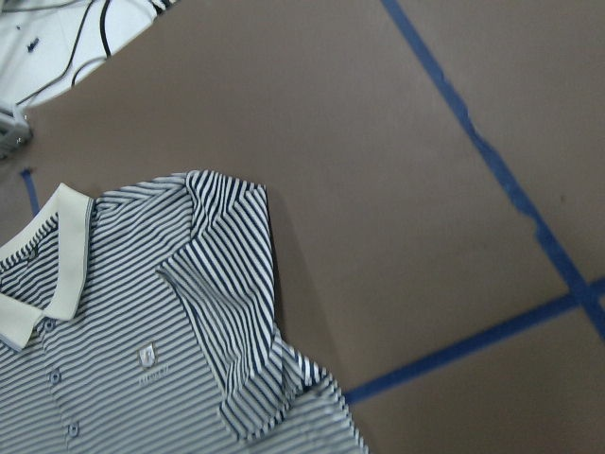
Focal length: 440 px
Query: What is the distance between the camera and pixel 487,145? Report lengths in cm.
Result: 30.0 centimetres
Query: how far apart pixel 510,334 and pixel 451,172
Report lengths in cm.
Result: 11.3 centimetres
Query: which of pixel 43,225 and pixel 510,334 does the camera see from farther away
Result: pixel 43,225
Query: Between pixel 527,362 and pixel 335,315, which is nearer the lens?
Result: pixel 527,362
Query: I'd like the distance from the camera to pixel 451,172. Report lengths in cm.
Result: 30.6 centimetres
